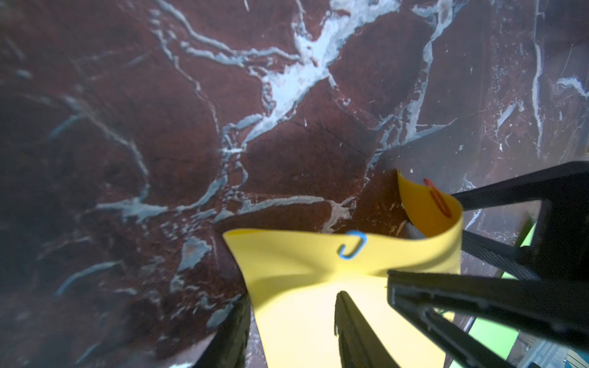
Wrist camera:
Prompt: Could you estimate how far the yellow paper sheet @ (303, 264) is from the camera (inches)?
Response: ~4.0in

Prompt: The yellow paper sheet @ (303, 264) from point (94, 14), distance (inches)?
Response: ~4.5in

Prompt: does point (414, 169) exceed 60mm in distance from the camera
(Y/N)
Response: Y

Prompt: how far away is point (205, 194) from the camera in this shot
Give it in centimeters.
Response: ~8.2cm

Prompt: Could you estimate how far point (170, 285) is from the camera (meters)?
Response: ~0.082m

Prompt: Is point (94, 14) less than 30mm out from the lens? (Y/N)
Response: N

